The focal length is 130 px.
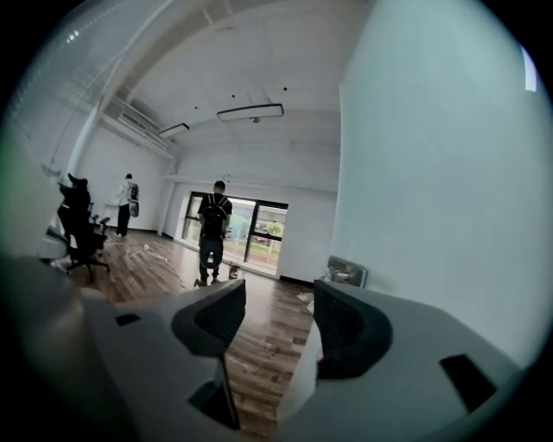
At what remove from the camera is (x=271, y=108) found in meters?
1.576

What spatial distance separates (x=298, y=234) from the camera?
287.4cm

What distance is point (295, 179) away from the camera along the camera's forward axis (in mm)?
2848

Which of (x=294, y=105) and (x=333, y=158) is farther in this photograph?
(x=333, y=158)

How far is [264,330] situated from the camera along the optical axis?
3.925 ft

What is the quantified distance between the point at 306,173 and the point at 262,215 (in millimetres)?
1494

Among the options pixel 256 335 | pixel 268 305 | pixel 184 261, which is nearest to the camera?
pixel 256 335

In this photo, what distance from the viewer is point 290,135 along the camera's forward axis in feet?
8.630

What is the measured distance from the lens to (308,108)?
1.851m

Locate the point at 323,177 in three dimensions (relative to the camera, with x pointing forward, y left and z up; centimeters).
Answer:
(268.9, -101.5, 88.6)

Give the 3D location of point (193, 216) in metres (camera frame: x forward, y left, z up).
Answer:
(3.903, 2.757, 0.055)

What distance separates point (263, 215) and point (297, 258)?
136.2cm

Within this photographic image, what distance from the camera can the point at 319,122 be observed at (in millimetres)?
2075

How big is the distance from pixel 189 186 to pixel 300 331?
4.778 meters

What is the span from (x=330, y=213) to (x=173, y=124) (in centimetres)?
487.2

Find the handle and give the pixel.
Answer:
[348,271]

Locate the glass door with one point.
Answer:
(264, 236)

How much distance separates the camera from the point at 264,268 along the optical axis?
316.6cm

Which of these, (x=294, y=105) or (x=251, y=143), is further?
(x=251, y=143)
